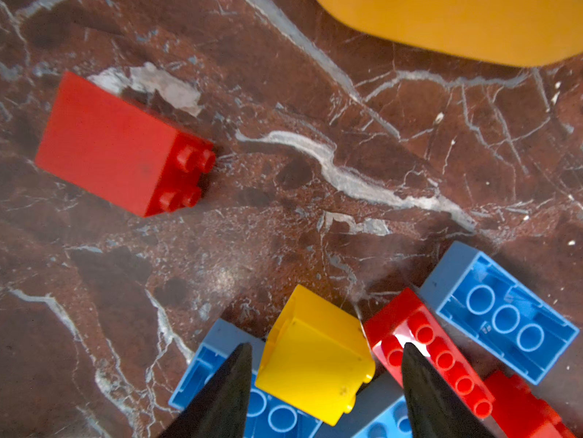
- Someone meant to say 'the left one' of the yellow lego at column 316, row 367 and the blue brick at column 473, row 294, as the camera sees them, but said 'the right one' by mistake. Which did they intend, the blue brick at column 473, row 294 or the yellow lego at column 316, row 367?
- the yellow lego
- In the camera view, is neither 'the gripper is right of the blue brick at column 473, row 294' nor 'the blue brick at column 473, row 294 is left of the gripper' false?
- no
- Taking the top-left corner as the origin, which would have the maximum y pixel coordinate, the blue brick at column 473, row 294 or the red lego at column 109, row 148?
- the blue brick
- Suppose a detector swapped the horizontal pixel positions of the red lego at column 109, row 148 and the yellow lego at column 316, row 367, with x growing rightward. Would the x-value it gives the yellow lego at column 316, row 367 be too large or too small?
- too small
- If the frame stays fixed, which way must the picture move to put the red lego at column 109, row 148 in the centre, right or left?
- right
